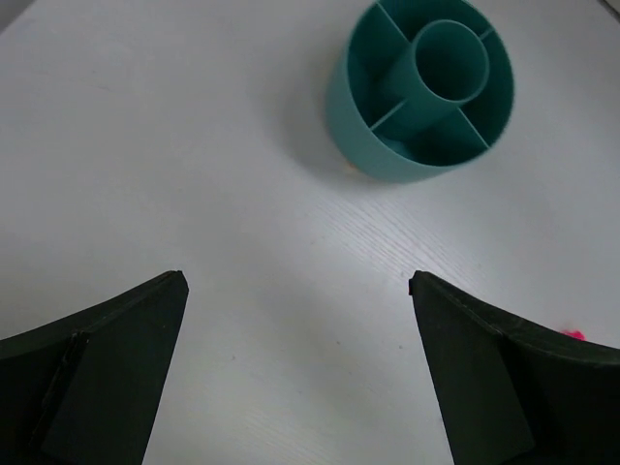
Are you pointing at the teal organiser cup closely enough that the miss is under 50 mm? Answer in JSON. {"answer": false}
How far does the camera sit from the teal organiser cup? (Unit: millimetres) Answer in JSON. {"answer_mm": 278}
